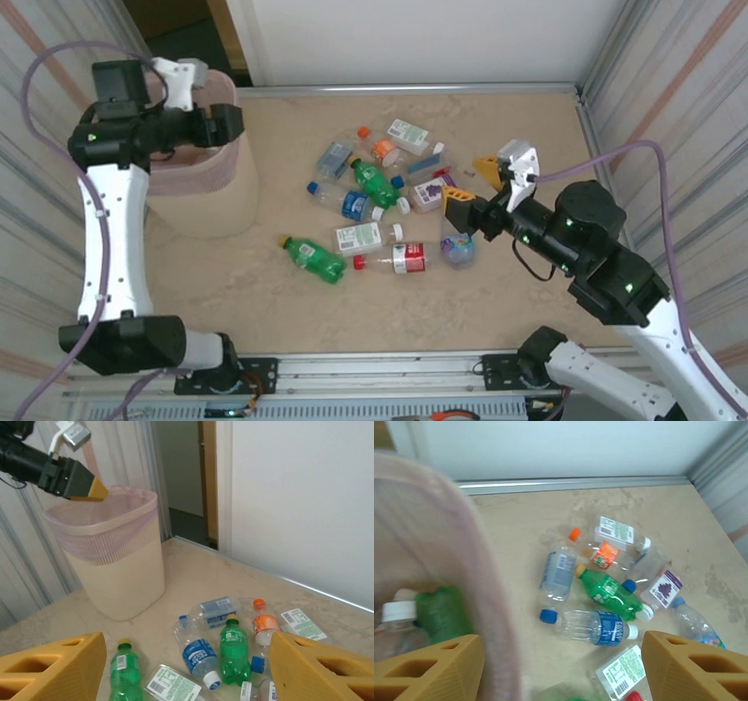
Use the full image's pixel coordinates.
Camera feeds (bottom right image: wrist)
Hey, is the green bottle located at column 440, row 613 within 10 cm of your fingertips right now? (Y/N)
N
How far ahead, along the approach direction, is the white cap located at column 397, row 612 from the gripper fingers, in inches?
Approx. 5 in
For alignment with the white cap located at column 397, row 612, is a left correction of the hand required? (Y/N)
Y
